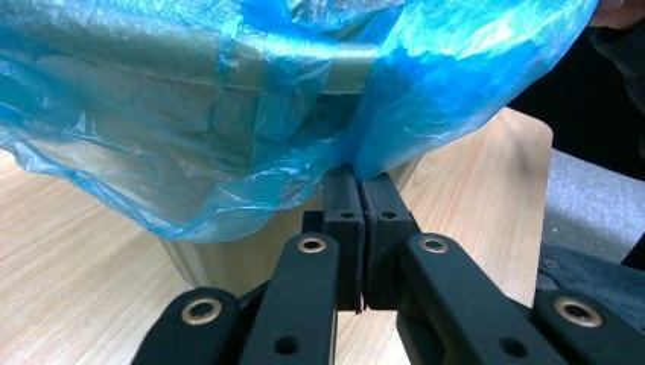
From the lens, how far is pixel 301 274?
6.4 centimetres

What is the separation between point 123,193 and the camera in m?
0.140

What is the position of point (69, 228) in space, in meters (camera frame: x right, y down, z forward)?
(-0.195, 0.035, 0.252)

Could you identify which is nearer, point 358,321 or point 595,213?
point 358,321

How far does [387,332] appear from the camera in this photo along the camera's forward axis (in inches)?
9.10

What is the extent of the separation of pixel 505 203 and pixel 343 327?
0.712 feet

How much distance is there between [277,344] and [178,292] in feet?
0.689

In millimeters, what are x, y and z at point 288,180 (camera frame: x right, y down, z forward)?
(-11, -1, 109)

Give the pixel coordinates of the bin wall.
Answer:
(228, 254)

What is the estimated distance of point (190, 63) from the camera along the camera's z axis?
0.251 ft

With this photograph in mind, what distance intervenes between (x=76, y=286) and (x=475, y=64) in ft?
0.884

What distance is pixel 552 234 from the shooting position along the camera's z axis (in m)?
1.088

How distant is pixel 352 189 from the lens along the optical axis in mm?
93

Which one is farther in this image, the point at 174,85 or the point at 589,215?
the point at 589,215

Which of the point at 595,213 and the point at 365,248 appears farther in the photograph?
the point at 595,213

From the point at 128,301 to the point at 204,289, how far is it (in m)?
0.202

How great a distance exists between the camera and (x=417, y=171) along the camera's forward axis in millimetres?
349

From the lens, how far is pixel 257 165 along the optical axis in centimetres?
11.9
